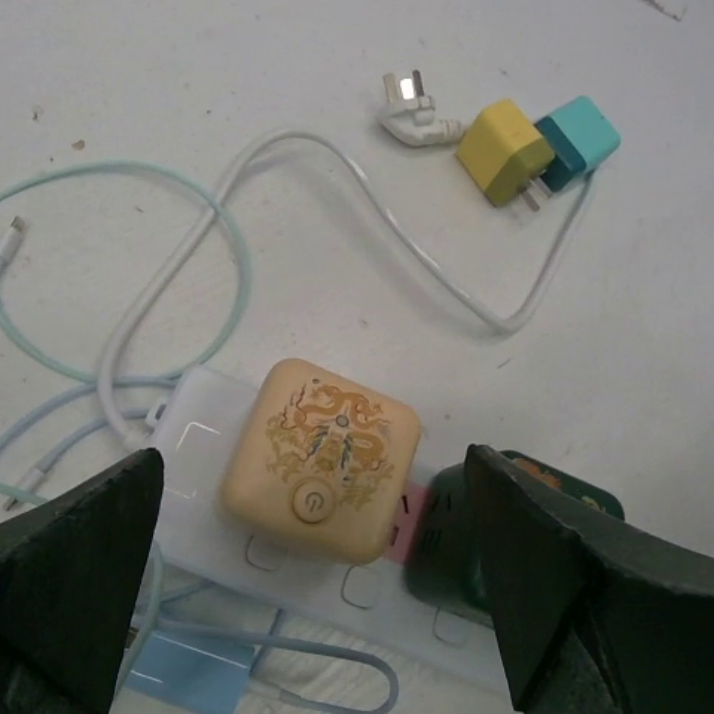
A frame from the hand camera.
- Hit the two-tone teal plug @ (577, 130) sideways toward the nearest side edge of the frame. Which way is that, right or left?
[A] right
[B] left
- A
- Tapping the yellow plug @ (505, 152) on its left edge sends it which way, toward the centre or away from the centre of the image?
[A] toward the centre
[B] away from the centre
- B
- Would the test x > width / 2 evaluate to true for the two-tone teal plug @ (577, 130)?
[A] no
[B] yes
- B
